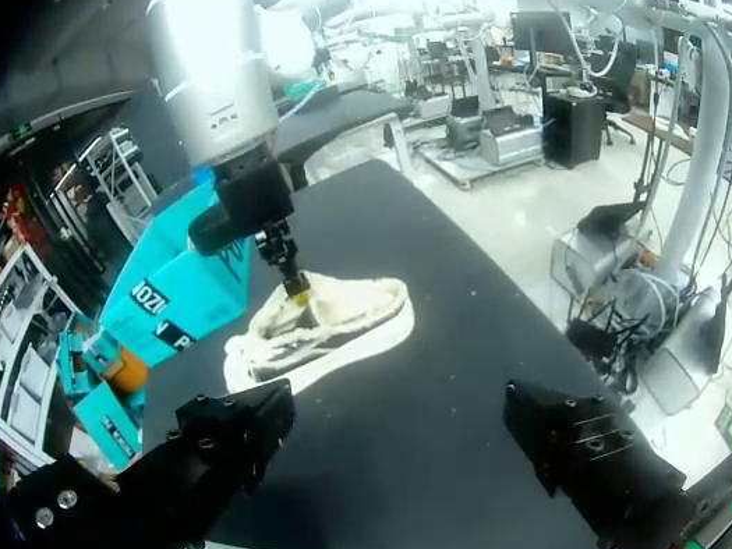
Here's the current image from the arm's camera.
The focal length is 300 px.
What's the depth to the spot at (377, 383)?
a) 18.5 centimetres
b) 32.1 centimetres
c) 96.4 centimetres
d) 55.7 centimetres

b

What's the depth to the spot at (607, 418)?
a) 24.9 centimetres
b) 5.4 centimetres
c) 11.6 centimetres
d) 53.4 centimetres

b

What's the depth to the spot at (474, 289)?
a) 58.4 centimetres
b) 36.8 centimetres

b

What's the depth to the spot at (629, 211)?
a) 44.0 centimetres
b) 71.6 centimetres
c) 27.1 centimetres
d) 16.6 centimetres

b

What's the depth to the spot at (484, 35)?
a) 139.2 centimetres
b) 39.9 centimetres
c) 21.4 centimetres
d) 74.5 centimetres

a

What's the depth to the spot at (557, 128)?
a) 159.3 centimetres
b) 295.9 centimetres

a

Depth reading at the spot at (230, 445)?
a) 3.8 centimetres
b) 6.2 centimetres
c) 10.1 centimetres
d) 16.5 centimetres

b

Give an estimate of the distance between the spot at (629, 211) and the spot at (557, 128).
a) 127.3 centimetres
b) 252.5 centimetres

a

